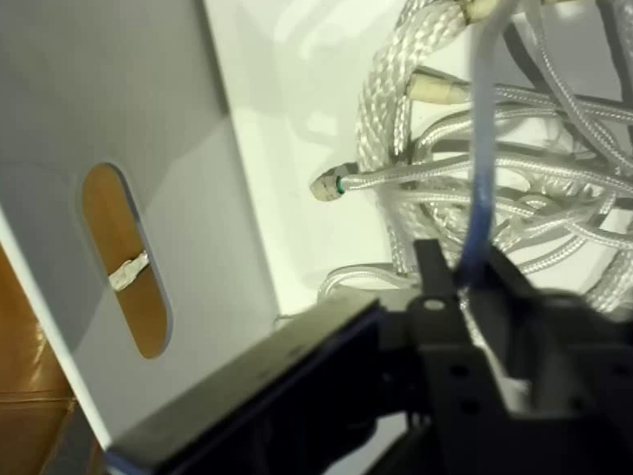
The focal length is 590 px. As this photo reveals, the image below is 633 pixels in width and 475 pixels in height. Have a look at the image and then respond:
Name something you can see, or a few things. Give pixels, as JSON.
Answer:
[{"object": "thin white cord", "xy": [484, 107]}]

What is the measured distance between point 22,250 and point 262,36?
158 millimetres

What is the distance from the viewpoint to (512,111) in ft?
0.929

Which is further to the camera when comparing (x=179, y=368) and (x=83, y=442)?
(x=83, y=442)

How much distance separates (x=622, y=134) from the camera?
0.916ft

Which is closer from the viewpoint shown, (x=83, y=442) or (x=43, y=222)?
(x=43, y=222)

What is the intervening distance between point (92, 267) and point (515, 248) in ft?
0.692

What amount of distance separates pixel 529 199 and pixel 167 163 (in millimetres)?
183

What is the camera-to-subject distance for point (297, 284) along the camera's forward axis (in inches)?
14.92

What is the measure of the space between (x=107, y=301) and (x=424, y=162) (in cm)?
16.5

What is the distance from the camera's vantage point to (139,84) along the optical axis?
27.1cm

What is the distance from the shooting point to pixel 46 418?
1.404 feet

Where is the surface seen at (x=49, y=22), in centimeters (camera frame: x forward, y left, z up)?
(22.6, 9.8, 8.0)

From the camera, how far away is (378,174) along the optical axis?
0.309 meters

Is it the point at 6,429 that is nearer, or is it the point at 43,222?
the point at 43,222

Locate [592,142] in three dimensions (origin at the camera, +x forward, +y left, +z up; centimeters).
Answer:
(27.4, -13.2, 4.6)

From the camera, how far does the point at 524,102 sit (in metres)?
0.279

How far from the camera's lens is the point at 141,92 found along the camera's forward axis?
0.273 metres
